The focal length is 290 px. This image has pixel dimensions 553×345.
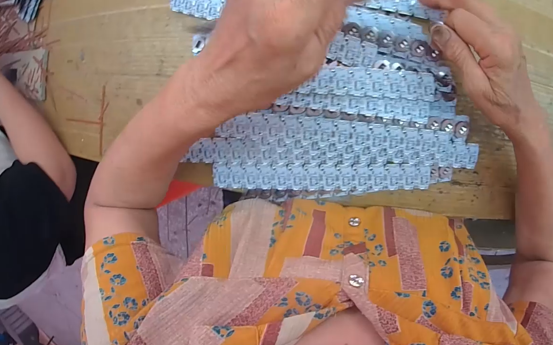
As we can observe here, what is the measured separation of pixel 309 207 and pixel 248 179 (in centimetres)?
7.8

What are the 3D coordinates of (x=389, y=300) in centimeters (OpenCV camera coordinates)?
(8.6, 10.4, 20.3)

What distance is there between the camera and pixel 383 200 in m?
0.327

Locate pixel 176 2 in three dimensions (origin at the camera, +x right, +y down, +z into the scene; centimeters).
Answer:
(-12.6, -19.9, 29.5)

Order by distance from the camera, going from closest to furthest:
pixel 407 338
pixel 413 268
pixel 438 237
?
1. pixel 407 338
2. pixel 413 268
3. pixel 438 237

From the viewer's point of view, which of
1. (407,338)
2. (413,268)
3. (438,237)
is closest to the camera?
(407,338)

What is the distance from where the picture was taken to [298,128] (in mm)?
297

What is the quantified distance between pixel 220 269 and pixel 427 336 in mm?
172

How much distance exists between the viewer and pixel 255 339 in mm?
167

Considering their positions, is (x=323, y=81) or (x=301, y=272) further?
(x=323, y=81)

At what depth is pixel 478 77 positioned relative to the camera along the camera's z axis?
0.181 metres

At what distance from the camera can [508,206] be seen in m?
0.297

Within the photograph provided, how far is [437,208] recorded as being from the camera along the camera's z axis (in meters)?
0.316

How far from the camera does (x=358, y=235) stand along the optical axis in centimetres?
28.9

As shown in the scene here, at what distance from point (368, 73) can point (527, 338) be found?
29.8 centimetres

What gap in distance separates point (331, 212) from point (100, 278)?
0.814ft

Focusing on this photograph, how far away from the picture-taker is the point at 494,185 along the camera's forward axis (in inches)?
11.63

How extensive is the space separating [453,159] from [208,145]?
0.920 feet

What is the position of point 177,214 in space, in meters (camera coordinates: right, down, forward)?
(-0.466, 0.202, 1.312)

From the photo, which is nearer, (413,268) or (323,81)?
(413,268)

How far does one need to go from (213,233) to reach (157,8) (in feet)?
0.938

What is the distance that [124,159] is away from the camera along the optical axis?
0.241 m
